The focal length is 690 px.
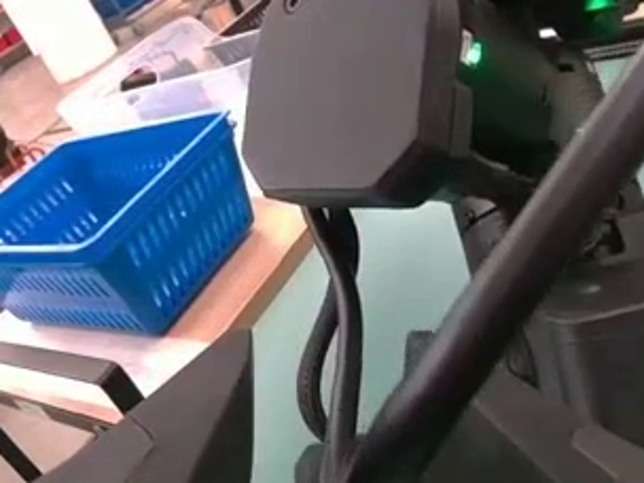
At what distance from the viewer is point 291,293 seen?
581 millimetres

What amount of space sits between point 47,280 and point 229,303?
0.283 feet

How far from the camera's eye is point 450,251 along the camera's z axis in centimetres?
53.7

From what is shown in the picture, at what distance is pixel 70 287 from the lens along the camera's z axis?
31.1 centimetres

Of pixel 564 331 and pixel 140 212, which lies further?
pixel 140 212

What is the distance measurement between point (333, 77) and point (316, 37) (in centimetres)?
1.2

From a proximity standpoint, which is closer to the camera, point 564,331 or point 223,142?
point 564,331

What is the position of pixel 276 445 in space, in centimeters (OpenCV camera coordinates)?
(-3.1, 13.4, 44.8)

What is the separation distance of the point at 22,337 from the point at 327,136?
0.929 ft

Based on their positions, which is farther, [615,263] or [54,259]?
[54,259]

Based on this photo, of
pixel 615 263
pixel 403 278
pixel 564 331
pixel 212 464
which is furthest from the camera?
pixel 403 278

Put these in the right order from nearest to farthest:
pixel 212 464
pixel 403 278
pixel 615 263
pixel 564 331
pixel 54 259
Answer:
1. pixel 212 464
2. pixel 564 331
3. pixel 615 263
4. pixel 54 259
5. pixel 403 278

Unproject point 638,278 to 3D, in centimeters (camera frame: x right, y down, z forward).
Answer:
(7.0, 0.8, 15.8)

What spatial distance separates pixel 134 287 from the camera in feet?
1.001

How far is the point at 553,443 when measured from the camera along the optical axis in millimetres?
70

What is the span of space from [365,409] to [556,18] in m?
0.307

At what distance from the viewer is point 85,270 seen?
290 mm

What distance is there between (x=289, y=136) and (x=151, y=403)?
8.7 cm

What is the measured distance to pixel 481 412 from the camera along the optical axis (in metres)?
0.079

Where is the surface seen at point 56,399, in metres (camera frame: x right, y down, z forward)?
(-0.116, 0.069, 0.290)

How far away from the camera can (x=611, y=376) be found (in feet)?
0.459

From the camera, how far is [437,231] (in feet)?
1.852
